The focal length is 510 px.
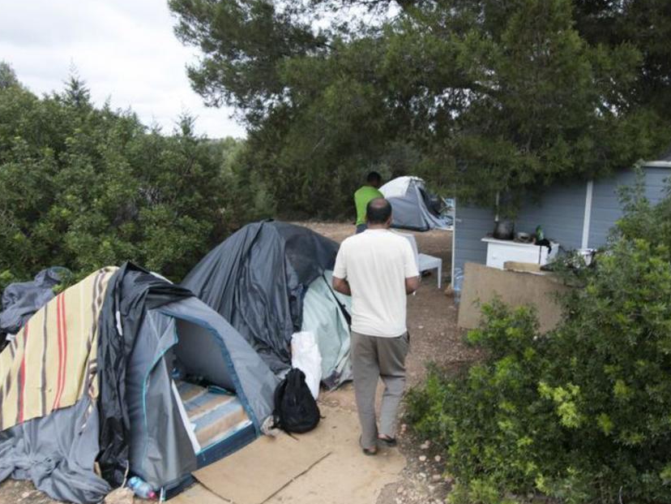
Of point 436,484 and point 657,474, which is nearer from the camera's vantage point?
point 657,474

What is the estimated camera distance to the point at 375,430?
3.36 m

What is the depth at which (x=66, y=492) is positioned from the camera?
2.96 meters

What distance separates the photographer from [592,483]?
2.65 metres

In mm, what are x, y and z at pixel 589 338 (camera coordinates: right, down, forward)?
(1379, 466, 2734)

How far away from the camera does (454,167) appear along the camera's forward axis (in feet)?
18.2

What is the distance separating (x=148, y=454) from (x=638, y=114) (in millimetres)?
5664

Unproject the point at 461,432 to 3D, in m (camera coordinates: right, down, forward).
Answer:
(0.76, 1.08, 3.03)

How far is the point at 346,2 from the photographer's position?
6.60 meters

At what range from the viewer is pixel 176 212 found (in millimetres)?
6607

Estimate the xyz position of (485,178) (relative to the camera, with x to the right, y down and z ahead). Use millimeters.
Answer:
(1587, -778, 5331)

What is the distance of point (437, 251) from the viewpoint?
1030 centimetres

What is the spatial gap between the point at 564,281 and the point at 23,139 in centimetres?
641

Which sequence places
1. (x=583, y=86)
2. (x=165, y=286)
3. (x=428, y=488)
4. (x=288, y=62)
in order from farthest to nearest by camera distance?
1. (x=288, y=62)
2. (x=583, y=86)
3. (x=165, y=286)
4. (x=428, y=488)

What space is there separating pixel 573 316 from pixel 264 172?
12.6 m

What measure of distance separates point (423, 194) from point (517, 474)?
1111 centimetres

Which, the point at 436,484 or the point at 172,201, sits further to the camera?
the point at 172,201

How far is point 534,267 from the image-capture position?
5.40m

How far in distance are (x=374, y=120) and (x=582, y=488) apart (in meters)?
3.96

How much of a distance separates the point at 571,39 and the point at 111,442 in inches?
180

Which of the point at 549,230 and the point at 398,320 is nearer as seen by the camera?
the point at 398,320

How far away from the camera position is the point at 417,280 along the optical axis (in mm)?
3212

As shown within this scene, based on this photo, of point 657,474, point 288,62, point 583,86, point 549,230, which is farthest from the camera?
point 549,230
